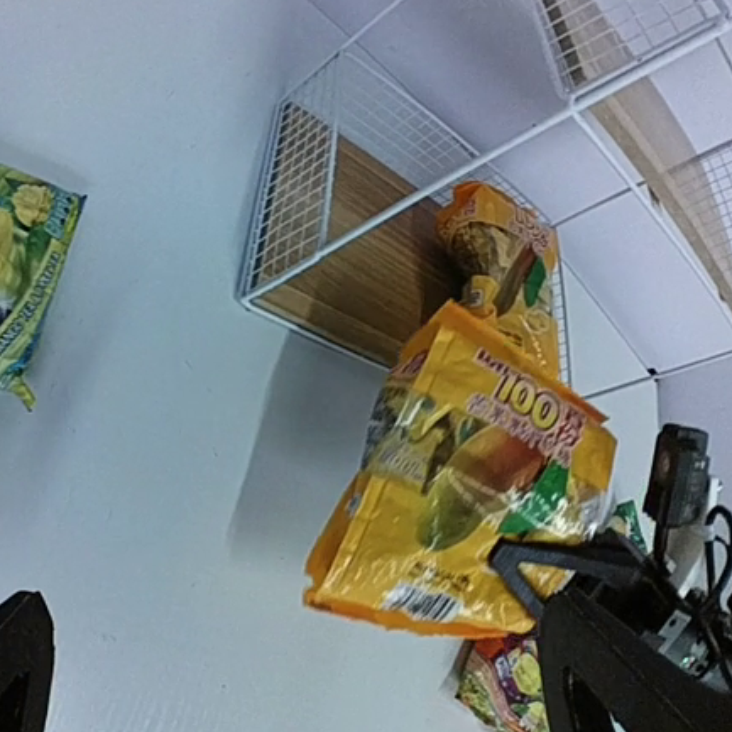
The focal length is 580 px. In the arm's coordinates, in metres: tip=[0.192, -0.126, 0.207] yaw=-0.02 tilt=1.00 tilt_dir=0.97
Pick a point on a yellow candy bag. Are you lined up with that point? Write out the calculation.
Yellow candy bag: pixel (486, 452)
Spot straight below the gripper: (18, 554)
Offset right in the image: about 0.190 m
Offset up in the image: about 0.056 m
Image right, in the arm's axes = (cos(yaw), sin(yaw)) = (cos(-0.02), sin(-0.02)) = (1.000, -0.020)
Image up, in the arm's axes = (-sin(yaw), cos(yaw)) = (0.020, 1.000)
Move = offset right * image right + offset up * image up = 0.190 * (1.000, -0.020) + 0.056 * (0.020, 1.000) = (0.191, 0.052) m
Target = tip + move = (0.192, -0.126) + (0.191, 0.052) = (0.383, -0.074) m
Length of the move = sqrt(0.191^2 + 0.052^2) = 0.198 m
Lined up (within 0.02 m)? 0.198 >= 0.02, so no
